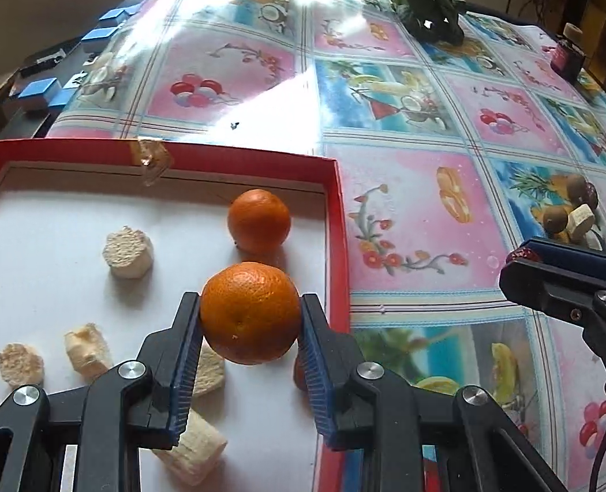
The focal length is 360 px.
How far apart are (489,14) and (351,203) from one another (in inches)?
25.92

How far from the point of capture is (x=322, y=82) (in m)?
0.32

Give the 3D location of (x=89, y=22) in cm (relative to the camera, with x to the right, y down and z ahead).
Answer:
(-81.4, -88.1, 100.6)

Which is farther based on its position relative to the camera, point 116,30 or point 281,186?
point 116,30

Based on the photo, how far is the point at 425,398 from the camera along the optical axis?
8.0 cm

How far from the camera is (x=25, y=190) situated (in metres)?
0.20

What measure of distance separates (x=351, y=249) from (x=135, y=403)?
165 millimetres

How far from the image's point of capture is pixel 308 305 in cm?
11.4

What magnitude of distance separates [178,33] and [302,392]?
33.5cm

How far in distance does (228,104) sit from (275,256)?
16.1cm

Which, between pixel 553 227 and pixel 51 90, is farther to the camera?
pixel 51 90

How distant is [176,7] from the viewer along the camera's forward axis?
1.021 feet

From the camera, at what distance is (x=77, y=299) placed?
16.8 cm

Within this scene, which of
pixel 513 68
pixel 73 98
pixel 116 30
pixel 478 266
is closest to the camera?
pixel 478 266

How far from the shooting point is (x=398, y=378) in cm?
8.1

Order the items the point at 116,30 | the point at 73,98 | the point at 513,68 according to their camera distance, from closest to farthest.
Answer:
the point at 73,98 < the point at 116,30 < the point at 513,68

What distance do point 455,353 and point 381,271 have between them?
6.7 cm

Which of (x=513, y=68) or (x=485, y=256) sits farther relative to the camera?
(x=513, y=68)

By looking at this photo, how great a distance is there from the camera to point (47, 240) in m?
0.18

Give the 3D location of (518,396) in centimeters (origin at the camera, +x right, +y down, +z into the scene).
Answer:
(13.0, 8.9, 16.9)

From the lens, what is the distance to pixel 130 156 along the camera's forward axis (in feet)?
0.70

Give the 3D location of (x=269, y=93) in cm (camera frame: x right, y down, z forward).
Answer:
(-2.8, -14.0, 30.5)

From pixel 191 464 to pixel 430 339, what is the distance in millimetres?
138
